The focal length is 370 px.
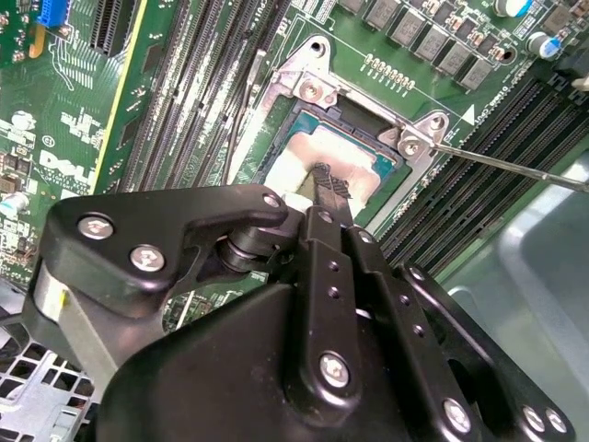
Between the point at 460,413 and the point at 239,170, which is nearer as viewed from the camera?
the point at 460,413

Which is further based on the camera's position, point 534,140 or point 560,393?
point 534,140

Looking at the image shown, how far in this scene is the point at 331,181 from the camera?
0.493ft

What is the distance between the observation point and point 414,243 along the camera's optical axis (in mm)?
180

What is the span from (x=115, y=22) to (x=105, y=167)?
0.159 ft

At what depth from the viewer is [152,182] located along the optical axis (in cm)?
16.2

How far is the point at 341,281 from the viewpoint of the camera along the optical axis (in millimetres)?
87

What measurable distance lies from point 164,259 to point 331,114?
3.77 inches

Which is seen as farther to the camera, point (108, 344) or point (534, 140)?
point (534, 140)

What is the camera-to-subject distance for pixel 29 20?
11.6cm

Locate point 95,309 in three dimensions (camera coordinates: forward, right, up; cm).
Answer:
(6.5, -3.6, -1.6)

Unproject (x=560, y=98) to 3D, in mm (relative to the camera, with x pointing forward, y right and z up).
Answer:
(136, 101, 46)

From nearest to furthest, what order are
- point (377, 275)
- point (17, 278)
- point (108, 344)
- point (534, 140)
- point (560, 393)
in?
point (108, 344) → point (377, 275) → point (560, 393) → point (534, 140) → point (17, 278)

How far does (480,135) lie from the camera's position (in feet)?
0.48

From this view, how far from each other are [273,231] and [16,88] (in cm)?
12.3

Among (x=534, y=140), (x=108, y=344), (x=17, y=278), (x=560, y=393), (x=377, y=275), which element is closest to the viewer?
(x=108, y=344)

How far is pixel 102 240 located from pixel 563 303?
15.8 centimetres

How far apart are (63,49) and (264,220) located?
10.5 cm

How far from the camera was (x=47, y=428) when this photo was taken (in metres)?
0.21

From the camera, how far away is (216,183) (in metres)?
0.16

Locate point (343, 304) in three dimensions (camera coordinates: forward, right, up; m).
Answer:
(0.079, 0.011, -0.018)

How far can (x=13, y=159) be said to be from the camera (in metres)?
0.16

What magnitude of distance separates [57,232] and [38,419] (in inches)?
8.76
